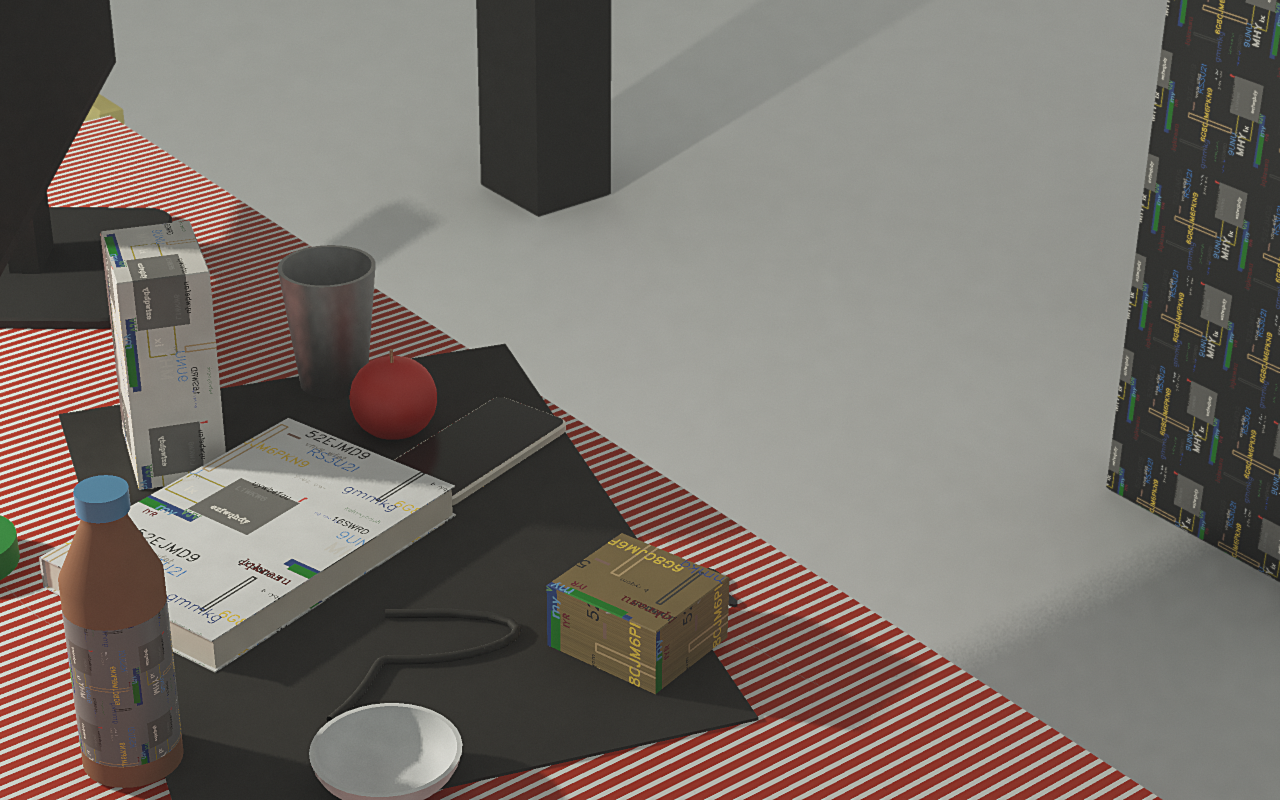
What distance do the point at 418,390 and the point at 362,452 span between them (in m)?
0.068

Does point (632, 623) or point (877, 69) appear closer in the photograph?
point (632, 623)

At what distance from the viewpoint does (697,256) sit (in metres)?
4.069

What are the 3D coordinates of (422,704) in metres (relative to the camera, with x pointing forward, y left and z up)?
(1.412, 0.134, -0.187)

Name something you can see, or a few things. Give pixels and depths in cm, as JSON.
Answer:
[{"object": "bowl", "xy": [386, 753], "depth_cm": 136.2}, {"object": "cup", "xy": [328, 315], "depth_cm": 170.6}]

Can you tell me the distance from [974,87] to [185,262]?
11.227 ft

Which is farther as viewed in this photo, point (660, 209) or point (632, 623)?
point (660, 209)

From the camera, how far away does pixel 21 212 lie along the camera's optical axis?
5.964 feet

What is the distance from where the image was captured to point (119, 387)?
5.474ft

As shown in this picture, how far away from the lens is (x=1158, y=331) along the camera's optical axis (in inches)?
126.22

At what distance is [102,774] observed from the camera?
1.337 m

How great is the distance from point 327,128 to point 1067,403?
1699 millimetres

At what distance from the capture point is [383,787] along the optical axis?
1335mm

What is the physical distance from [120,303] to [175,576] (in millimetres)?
199

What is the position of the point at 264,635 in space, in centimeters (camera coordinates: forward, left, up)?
(147.1, 24.0, -15.1)

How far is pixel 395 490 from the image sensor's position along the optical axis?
5.203 feet

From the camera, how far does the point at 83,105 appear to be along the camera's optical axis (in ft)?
6.653

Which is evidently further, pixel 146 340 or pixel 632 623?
pixel 146 340
